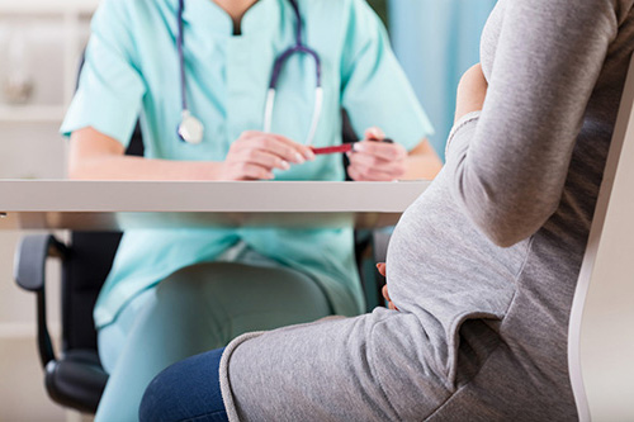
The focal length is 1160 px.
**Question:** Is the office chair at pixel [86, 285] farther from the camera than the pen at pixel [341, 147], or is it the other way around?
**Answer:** The office chair, I'd say.

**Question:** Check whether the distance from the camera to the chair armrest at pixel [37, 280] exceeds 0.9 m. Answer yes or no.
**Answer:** Yes.

